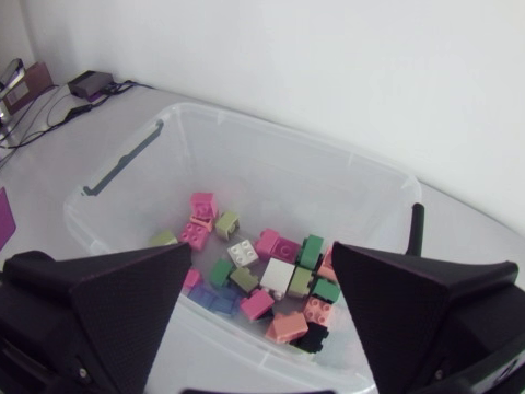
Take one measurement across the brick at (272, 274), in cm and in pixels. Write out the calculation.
Actual span ≈ 3.3 cm
Edge pixels: (263, 271), (289, 281)
Span in pixels = √((289 - 263)² + (281 - 271)²) = 28 px
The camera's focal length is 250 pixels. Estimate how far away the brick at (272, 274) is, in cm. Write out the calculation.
Depth = focal length × actual span / span in pixels = 250 × 3.3 / 28 = 29.5 cm
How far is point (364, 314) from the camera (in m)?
0.075
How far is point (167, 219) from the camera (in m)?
0.318
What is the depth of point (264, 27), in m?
0.407
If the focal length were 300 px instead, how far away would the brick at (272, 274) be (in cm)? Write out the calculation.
Depth = focal length × actual span / span in pixels = 300 × 3.3 / 28 = 35.4 cm
